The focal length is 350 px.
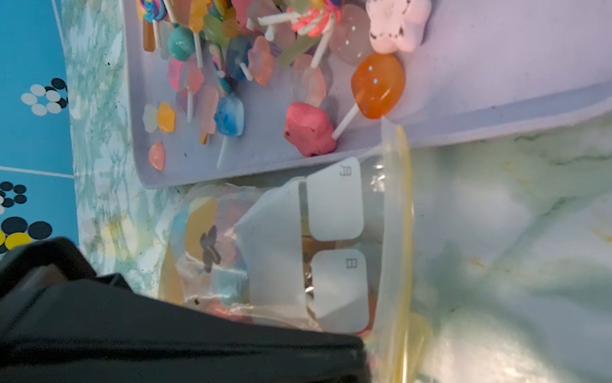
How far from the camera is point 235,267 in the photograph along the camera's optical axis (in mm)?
148

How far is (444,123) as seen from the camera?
0.375 ft

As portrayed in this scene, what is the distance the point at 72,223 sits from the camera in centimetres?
71.8

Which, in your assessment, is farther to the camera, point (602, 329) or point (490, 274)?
point (490, 274)

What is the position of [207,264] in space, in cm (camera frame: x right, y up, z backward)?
(-3.9, -2.9, -16.0)

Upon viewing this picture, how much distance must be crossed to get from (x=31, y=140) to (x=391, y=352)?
750mm

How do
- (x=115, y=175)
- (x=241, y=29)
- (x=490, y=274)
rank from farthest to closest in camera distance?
1. (x=115, y=175)
2. (x=241, y=29)
3. (x=490, y=274)

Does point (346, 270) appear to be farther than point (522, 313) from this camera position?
Yes

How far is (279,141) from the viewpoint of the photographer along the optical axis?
19.4 centimetres

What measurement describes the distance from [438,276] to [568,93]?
0.231ft

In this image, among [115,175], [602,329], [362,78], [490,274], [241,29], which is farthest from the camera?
[115,175]

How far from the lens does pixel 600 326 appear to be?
0.261ft

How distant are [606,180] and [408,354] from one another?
0.092 m

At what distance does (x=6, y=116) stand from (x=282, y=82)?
2.152 feet

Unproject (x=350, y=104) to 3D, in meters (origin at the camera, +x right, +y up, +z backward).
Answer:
(0.021, 0.035, -0.153)

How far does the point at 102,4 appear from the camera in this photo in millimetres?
469

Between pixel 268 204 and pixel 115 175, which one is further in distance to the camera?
pixel 115 175

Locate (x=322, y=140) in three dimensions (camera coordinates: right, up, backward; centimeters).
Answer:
(0.8, 2.0, -15.3)

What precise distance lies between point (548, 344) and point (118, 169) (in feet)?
1.482

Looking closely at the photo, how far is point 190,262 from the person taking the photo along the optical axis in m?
0.169

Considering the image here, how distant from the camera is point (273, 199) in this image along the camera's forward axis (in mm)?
136

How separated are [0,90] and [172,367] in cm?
74.5

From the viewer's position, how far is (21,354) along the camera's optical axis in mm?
93
